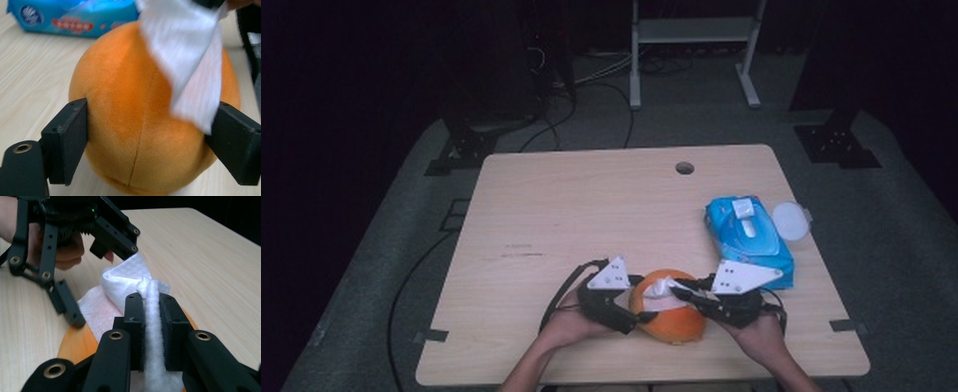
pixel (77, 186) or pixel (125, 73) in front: pixel (125, 73)
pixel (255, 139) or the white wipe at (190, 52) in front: pixel (255, 139)
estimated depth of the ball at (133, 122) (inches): 3
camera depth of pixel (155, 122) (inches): 3
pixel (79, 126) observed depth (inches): 3
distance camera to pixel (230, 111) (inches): 3
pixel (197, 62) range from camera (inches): 3
